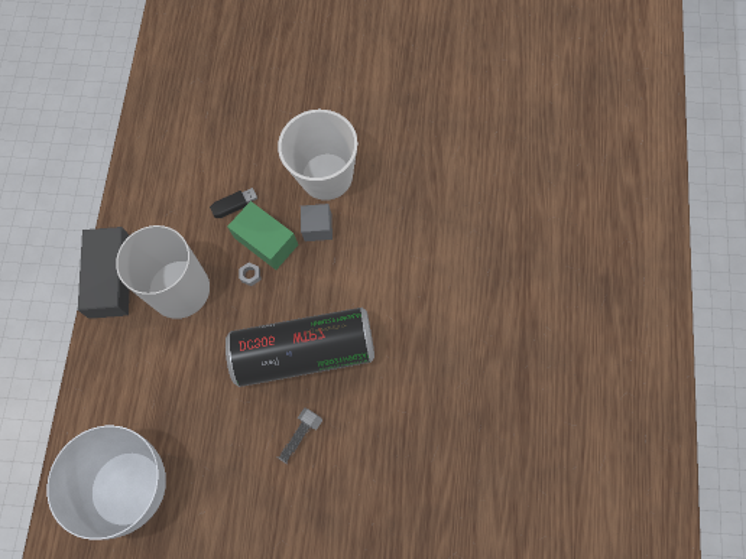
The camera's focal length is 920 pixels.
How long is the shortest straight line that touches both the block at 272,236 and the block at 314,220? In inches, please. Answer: 0.3 inches
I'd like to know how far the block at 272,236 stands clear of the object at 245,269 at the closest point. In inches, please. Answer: 0.4 inches
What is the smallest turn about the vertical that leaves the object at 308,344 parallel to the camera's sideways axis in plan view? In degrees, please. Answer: 9°
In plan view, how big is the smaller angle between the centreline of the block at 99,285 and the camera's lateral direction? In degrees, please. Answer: 86°
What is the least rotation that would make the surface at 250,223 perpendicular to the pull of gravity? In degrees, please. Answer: 0°
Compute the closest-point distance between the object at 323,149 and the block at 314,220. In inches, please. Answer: 0.5 inches
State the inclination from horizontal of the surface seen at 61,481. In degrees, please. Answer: 83°
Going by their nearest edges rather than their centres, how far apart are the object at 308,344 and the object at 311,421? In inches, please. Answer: 1.2 inches
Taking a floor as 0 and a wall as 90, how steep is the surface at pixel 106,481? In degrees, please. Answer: 0°
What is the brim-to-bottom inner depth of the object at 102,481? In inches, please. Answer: 2.6 inches
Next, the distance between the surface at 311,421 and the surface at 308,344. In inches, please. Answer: 2.9 inches
